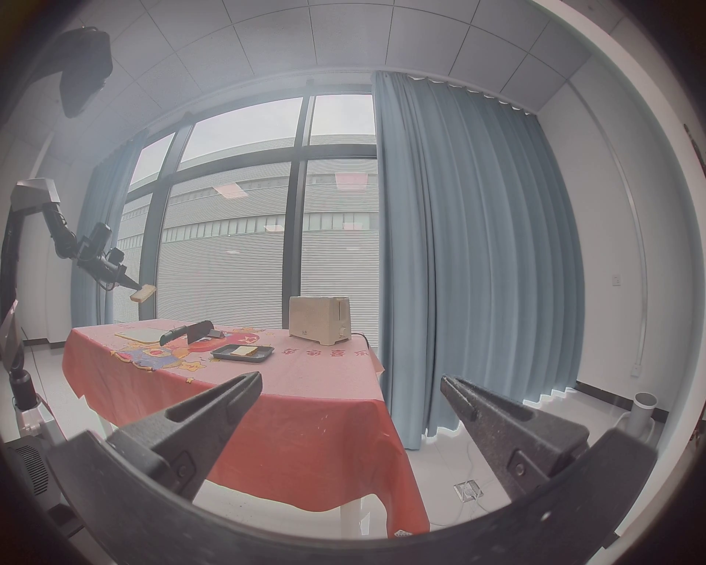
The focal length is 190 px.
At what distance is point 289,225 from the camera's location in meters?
1.18

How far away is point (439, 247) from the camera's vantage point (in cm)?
102.7

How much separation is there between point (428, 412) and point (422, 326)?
61.5 centimetres

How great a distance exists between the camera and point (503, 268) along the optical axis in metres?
1.06

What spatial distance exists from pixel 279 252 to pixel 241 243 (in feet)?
1.05

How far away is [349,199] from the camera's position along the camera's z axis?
1.24 m

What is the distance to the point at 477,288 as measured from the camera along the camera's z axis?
1.06 meters

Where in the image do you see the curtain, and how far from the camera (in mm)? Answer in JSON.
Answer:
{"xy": [478, 258], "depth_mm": 1058}

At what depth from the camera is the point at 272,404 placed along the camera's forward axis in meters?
0.28

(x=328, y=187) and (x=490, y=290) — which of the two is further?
(x=328, y=187)

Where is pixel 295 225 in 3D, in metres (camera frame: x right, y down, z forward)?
(-0.377, -0.374, 1.191)

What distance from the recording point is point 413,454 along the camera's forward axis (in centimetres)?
88.7

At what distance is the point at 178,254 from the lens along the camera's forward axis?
127.9 centimetres

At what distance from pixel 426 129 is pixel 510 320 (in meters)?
1.41

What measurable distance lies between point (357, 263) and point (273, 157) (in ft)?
3.43

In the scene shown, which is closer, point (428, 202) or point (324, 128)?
point (428, 202)

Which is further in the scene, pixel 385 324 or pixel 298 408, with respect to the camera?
pixel 385 324

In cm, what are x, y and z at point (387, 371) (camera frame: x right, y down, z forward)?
(18.8, 50.5, 104.0)
